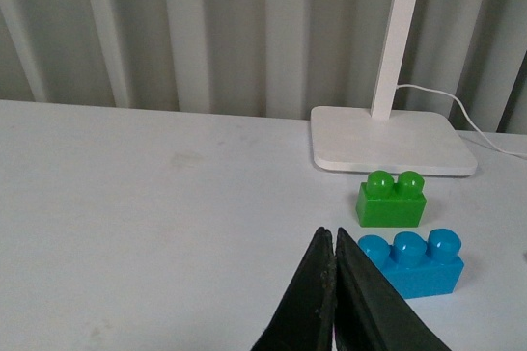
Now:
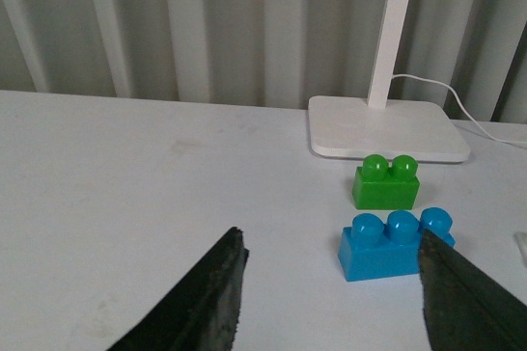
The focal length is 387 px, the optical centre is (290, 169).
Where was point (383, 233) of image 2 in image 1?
[389, 256]
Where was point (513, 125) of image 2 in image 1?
[521, 137]
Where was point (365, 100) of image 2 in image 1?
[369, 111]
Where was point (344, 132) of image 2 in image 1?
[347, 144]
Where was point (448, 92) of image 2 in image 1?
[453, 102]
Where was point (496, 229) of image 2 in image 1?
[506, 248]
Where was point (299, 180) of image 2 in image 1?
[301, 195]
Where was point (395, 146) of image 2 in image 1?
[399, 159]
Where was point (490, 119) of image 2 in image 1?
[497, 129]
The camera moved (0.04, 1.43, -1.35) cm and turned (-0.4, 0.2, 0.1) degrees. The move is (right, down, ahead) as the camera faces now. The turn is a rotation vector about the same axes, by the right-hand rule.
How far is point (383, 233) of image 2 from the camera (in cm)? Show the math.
Same point in image 1: (389, 256)
Lens distortion: small
With the camera's turn undone = (389, 256) rotated by (0.4, -0.2, -0.1) degrees = (388, 253)
Parallax in y = 253 - 233 = 20 px
Pixels from centre = 253 - 169 = 84 px
Depth = (focal length * move down - pixels from centre * move ahead) / parallax = (387 * 1.43 - 84 * (-1.35)) / 20 = (553.41 - (-113.4)) / 20 = 666.81 / 20 = 33.3 cm
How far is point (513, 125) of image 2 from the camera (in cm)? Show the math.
Same point in image 1: (521, 137)
Lens distortion: small
With the camera's turn undone = (521, 137) rotated by (0.4, -0.2, -0.1) degrees = (519, 134)
Parallax in y = 134 - 125 = 9 px, too small to triangulate
Depth ~ 63.1 cm
